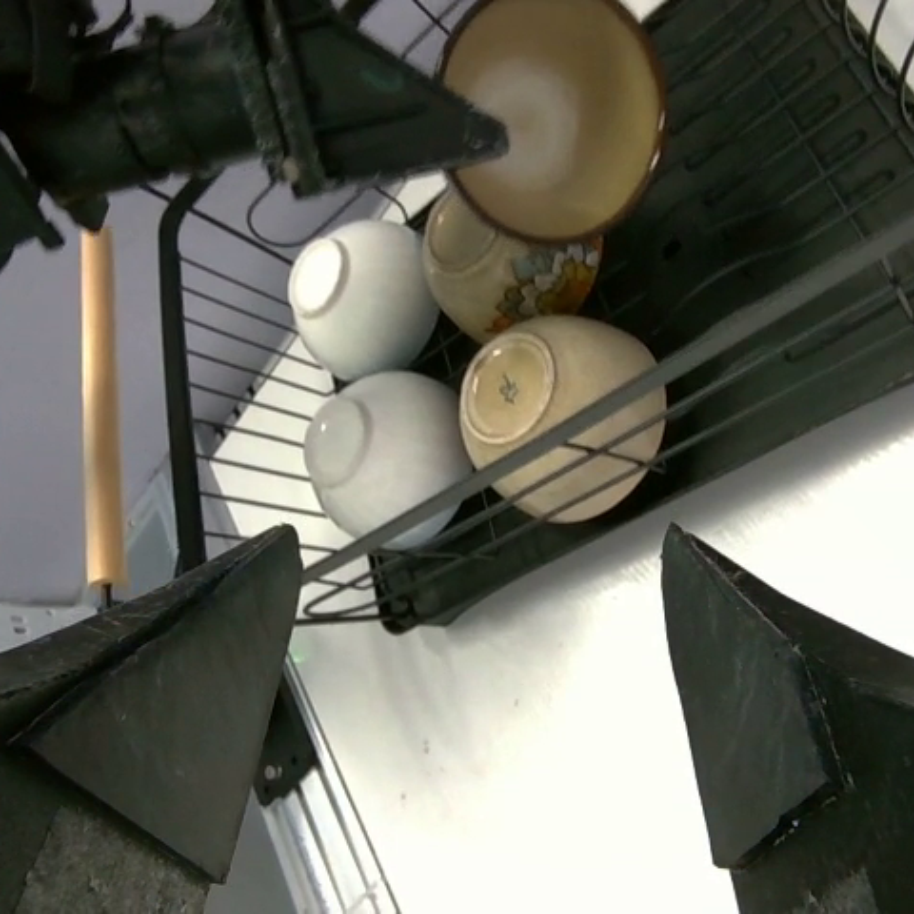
**is it lined up with the brown bowl at (562, 71) within 0.02 m or not
(yes/no)**
no

**Along the gripper's forward direction, how far do the fingertips have left to the brown bowl at (562, 71)? [m] Reply in plain English.**
0.269 m or so.

**What's the remaining forward stroke to the cream bowl at (551, 366)? [m] Reply in plain English.**
0.188 m or so.

**Where does the white bowl at (360, 296) sit, left or right, with respect to the gripper? Reply in plain English.**
I'm going with left.

**Does the end effector have to travel left to line up with the cream bowl at (551, 366)? (yes/no)**
no

